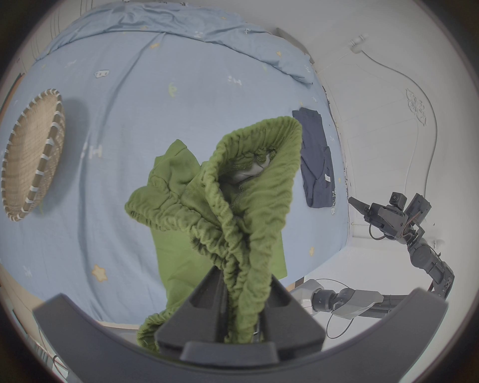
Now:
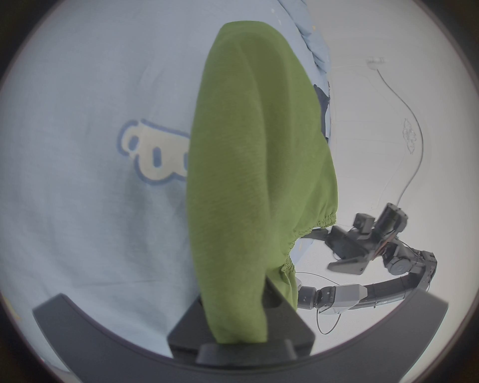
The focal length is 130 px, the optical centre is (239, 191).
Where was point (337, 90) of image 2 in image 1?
[334, 90]
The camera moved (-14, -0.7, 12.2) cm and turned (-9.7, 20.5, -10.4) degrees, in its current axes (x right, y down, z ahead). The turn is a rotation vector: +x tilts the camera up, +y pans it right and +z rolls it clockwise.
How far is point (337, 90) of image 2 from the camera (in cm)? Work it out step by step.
Same point in image 1: (334, 90)
Lens distortion: too large to triangulate
Depth by eye ≈ 64.7 cm
